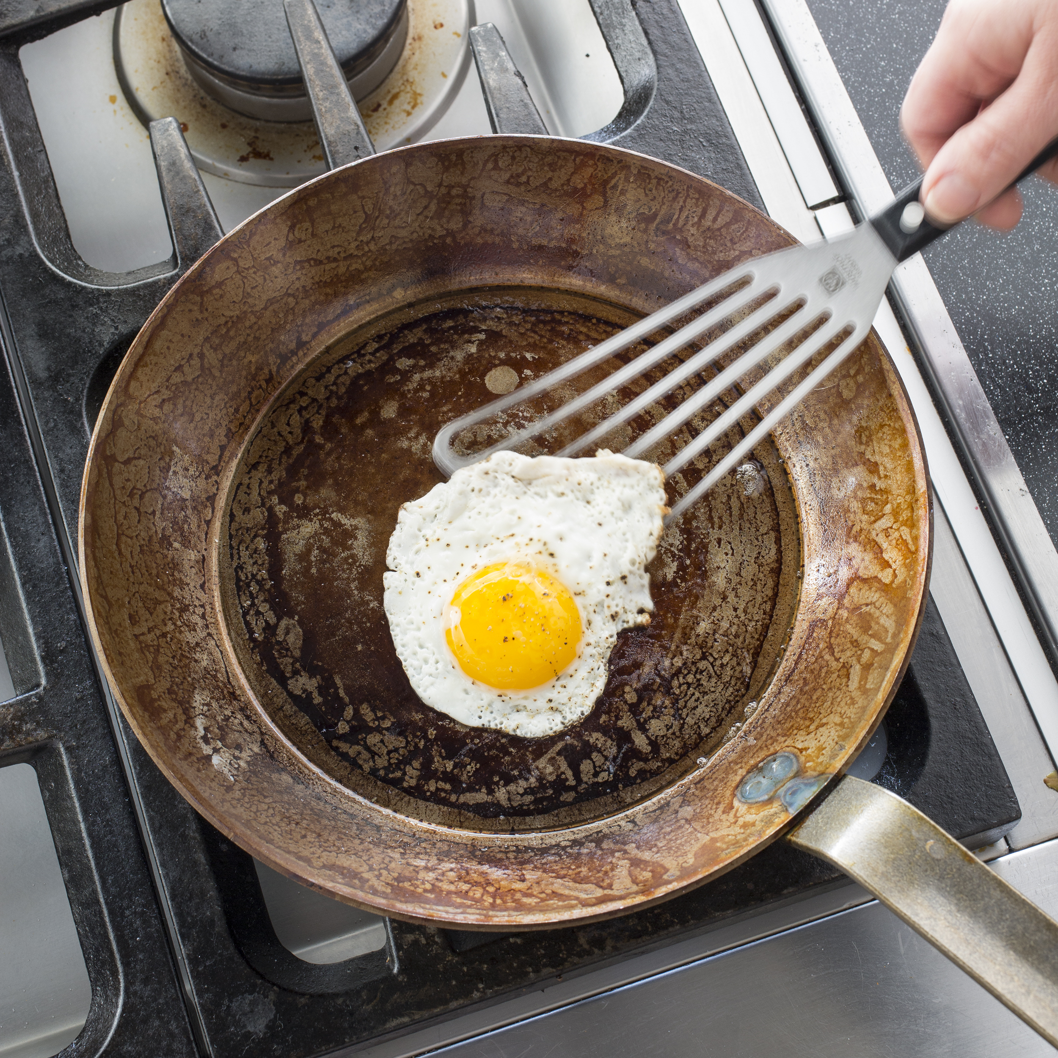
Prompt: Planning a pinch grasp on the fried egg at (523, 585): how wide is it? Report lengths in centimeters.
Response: 8.0 centimeters

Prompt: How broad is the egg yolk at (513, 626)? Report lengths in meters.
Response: 0.041 meters

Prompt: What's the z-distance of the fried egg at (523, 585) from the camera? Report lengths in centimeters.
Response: 33.0 centimeters

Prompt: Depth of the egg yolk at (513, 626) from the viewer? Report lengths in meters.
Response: 0.325 meters

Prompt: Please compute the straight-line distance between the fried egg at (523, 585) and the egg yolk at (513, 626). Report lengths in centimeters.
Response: 1.4 centimeters

